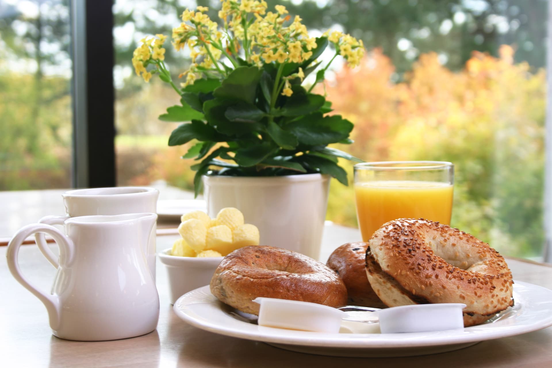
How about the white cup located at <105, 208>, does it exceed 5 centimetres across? Yes
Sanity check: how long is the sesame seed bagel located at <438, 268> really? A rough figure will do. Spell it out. Ten centimetres
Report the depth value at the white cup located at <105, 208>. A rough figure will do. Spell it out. Sixty-four centimetres
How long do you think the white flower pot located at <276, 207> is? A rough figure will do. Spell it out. Twelve centimetres
